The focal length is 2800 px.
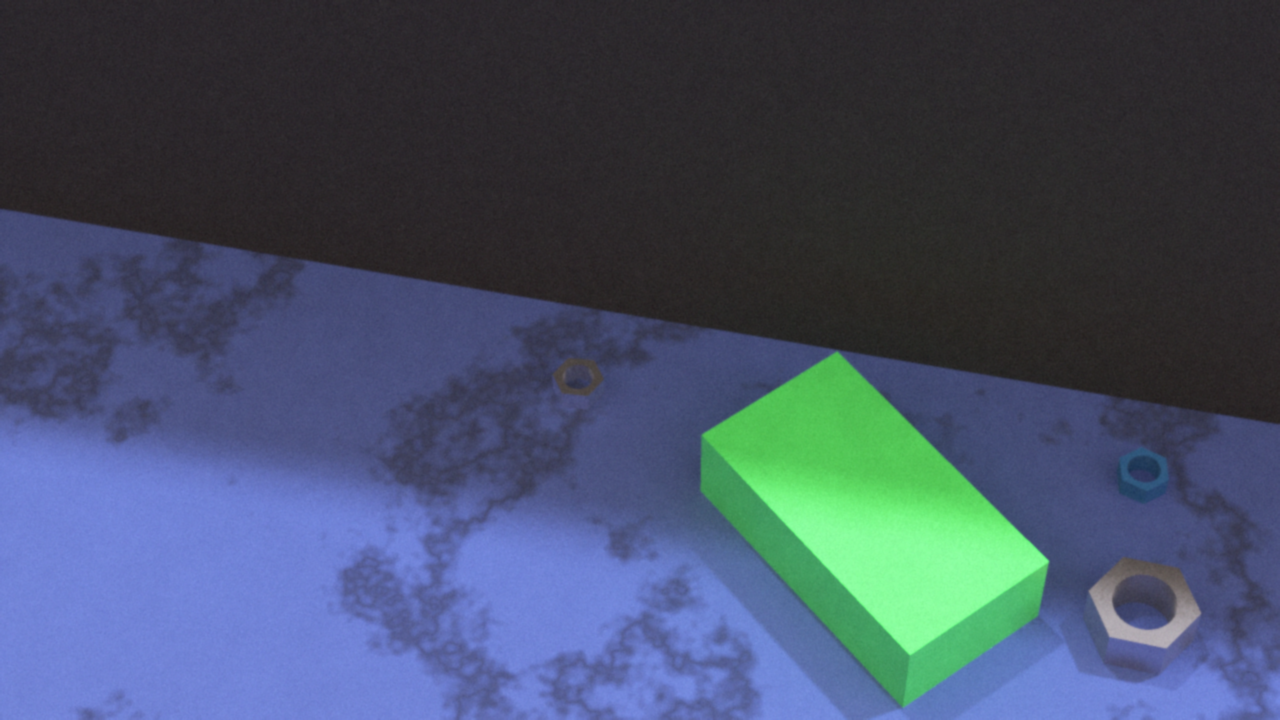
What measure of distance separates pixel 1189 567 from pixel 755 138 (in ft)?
0.407

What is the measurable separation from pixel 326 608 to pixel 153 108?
0.371ft

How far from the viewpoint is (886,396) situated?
1.951 feet

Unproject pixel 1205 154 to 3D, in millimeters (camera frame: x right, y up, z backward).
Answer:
(107, 39, -531)

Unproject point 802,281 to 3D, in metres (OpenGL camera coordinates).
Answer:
(0.034, 0.016, -0.587)

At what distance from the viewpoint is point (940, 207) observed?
1.834ft

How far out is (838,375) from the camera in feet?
1.881

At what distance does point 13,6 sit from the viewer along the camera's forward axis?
0.573 metres

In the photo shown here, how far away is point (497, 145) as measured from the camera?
574 mm

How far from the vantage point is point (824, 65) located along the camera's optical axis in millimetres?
535

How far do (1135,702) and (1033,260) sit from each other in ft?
0.297

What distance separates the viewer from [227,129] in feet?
1.932

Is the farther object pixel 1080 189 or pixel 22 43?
pixel 22 43

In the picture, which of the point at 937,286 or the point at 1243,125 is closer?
the point at 1243,125

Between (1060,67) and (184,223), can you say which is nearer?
(1060,67)

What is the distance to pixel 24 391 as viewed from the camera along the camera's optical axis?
1.958 ft

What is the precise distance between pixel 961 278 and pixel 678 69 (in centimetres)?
7.7

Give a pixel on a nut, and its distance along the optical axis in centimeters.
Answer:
(574, 373), 59.6 centimeters
